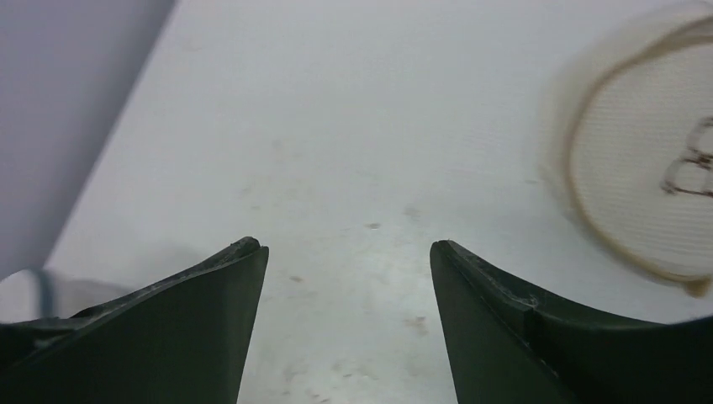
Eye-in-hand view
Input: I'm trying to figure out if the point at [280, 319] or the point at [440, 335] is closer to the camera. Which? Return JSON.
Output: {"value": "point at [440, 335]"}
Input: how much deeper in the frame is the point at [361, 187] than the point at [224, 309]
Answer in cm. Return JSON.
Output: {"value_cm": 25.7}
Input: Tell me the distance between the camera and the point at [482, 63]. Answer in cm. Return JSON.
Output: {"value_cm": 35.3}
